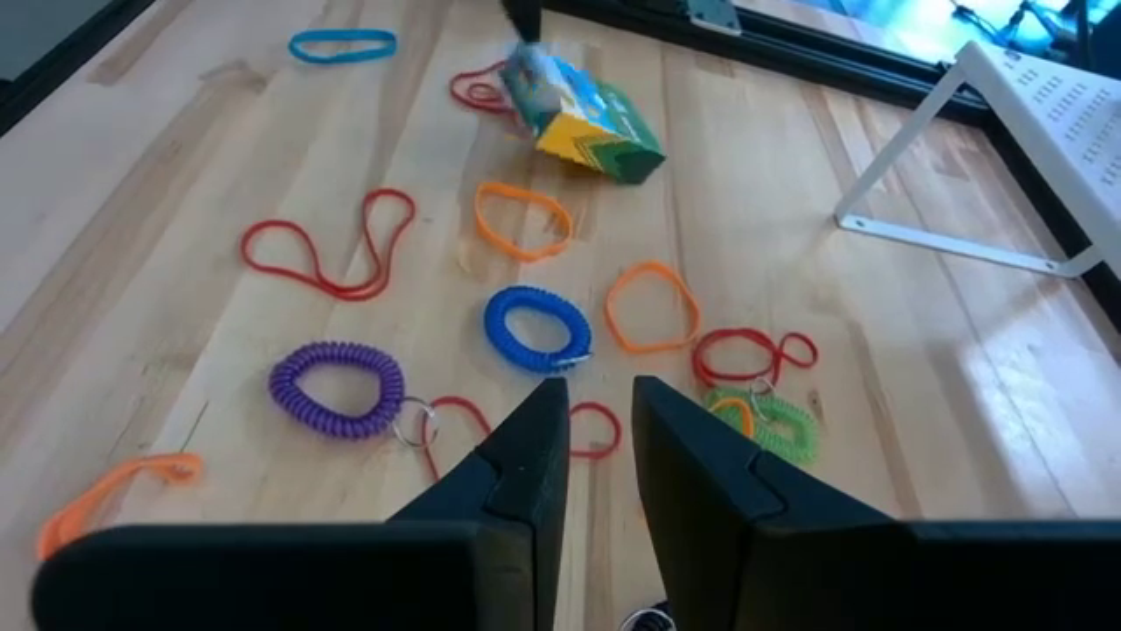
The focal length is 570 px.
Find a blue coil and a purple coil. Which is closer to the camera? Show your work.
Blue coil: at (519, 297), depth ≈ 30.0 cm
Purple coil: at (344, 353), depth ≈ 25.8 cm
Compare the depths: 25.8 < 30.0
Closer to the camera: purple coil
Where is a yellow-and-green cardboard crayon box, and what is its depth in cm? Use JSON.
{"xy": [578, 113], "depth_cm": 32.3}
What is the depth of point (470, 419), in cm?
25.9
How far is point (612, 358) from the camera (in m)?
0.299
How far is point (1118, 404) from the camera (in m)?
0.372
